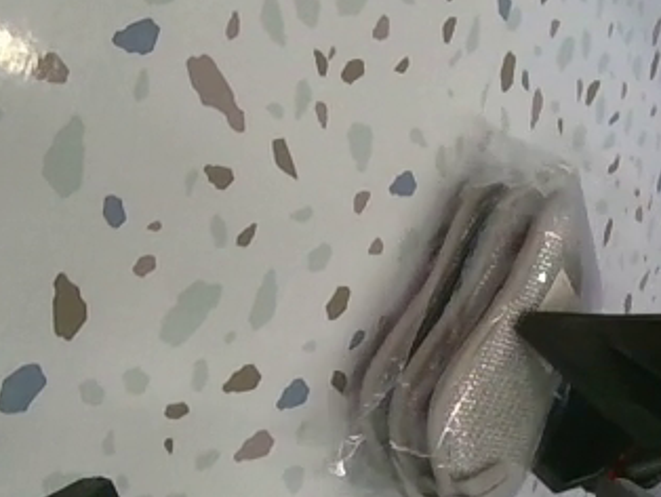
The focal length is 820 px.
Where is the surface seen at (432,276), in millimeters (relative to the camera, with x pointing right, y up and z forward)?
(47, -13, 373)

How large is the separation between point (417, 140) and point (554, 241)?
0.074 meters

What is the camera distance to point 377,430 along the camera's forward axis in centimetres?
37.1

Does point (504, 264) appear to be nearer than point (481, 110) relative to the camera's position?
Yes

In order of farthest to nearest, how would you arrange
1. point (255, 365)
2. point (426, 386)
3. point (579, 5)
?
1. point (579, 5)
2. point (426, 386)
3. point (255, 365)

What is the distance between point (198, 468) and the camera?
0.292 metres

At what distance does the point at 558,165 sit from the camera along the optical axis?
1.571 feet

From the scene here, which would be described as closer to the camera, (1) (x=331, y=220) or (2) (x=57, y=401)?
(2) (x=57, y=401)

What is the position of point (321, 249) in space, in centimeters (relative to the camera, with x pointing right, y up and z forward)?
(-0.3, -0.1, 32.3)

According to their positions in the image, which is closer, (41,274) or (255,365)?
(41,274)

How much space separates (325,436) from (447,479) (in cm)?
5.6

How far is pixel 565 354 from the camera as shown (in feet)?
1.121

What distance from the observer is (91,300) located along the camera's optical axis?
0.245m

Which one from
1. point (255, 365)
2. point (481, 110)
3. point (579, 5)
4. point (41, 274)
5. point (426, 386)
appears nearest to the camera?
point (41, 274)

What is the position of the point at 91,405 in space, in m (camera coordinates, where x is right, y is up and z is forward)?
(-0.072, -0.048, 0.251)

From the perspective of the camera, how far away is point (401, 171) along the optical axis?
355 mm

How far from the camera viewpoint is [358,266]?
13.54 inches

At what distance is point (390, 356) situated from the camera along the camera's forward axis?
1.168ft

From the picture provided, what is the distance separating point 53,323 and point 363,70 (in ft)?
0.502

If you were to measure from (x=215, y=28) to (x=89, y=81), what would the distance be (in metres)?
0.048

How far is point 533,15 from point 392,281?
15.9cm

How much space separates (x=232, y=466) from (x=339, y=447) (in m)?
0.067

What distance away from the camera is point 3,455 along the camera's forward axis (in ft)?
0.757
